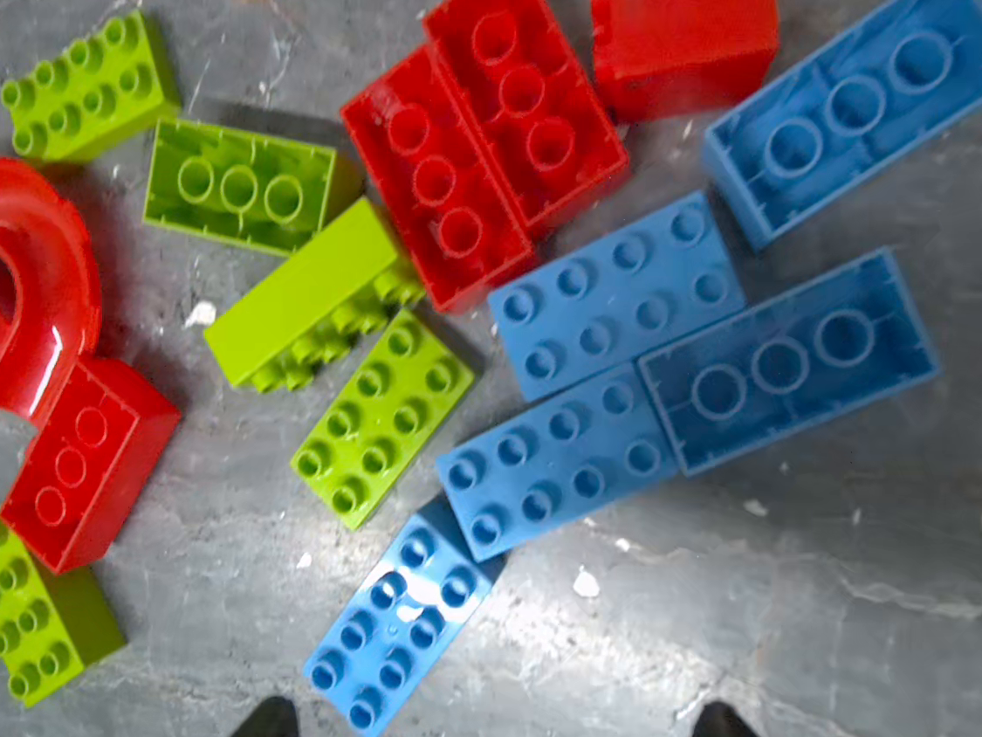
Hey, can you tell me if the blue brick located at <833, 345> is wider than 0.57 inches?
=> yep
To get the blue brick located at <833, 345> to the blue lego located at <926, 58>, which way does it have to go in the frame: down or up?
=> up
